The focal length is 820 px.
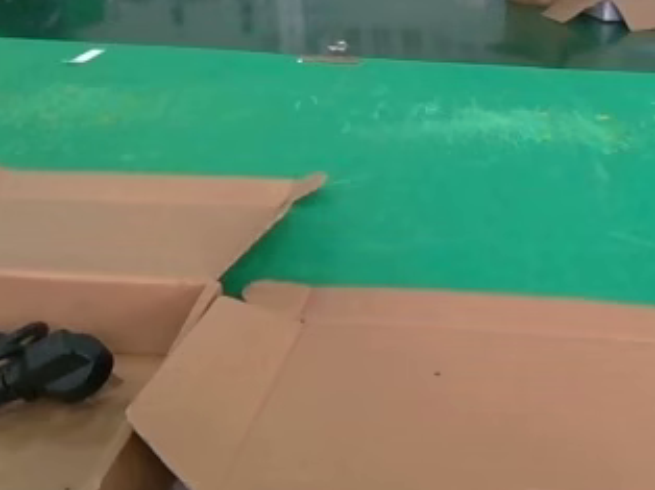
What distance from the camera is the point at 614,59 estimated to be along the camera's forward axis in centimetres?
302.8

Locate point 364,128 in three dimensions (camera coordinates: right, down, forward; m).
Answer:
(0.036, -0.109, 0.772)

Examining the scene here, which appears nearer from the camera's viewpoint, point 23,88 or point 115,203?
point 115,203

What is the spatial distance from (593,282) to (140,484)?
299 mm

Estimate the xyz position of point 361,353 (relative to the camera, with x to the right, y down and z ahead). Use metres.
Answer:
(0.019, 0.056, 0.426)

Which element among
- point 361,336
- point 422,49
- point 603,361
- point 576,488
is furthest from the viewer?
point 422,49

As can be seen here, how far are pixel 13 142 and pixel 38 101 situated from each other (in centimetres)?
12.2

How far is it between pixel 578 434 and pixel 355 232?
27.0 centimetres

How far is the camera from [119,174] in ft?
2.29

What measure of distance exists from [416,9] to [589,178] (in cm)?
339.1

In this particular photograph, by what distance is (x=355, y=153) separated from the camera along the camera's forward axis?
720 mm

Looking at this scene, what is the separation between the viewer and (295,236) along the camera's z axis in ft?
1.92

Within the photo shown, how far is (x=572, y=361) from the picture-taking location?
409 mm

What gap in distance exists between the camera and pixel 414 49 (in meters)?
3.31

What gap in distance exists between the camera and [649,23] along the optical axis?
3.21 metres

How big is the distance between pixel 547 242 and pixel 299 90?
40.7 cm

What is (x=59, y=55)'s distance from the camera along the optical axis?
103.4 cm

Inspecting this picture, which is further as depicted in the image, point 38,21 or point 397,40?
point 38,21

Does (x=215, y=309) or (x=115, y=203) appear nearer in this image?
(x=215, y=309)

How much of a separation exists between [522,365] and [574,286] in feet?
0.39

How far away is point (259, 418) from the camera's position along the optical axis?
1.234ft

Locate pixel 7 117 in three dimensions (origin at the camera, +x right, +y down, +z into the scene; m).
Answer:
(-0.305, -0.123, 0.845)

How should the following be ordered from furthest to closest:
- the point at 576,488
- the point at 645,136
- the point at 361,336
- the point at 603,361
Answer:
the point at 645,136, the point at 361,336, the point at 603,361, the point at 576,488
